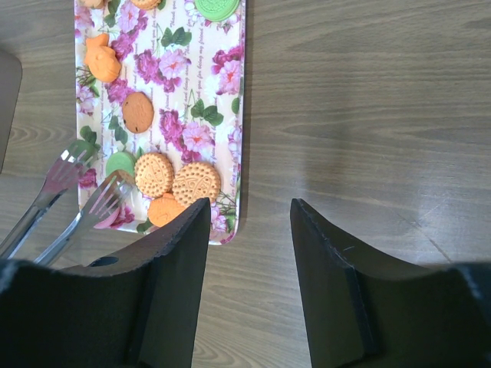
In what sideways direction, relative to this photo, does the tray at 179,57 have to be moved to line up with the gripper? -> right
Which way, right or left, should the green cookie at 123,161 be shifted to be centred horizontally in the image? -> right
Moving the tray at 179,57 toward the green cookie: up or down, as seen in the picture? -> down
